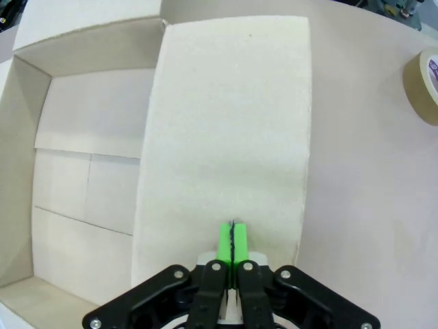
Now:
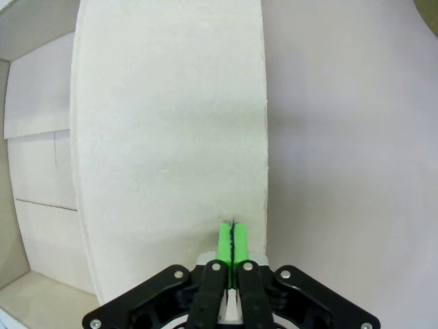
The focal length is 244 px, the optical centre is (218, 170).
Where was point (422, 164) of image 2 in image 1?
[394, 218]
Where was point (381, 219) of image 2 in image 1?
[358, 260]
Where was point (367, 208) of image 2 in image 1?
[347, 250]
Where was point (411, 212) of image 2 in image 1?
[383, 256]
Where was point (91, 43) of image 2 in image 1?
[168, 97]
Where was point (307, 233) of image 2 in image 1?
[299, 267]
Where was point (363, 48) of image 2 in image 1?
[356, 126]
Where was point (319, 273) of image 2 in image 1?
hidden
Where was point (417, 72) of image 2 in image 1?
[397, 146]
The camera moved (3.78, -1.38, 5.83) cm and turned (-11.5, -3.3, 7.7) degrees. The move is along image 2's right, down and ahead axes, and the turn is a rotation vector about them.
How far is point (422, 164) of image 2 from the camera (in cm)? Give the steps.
In image 1: (394, 218)
Lens distortion: too large to triangulate
Estimated depth ≈ 18.7 cm
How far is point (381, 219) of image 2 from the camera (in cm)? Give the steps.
In image 1: (358, 260)
Lens distortion: too large to triangulate
Estimated depth ≈ 20.3 cm
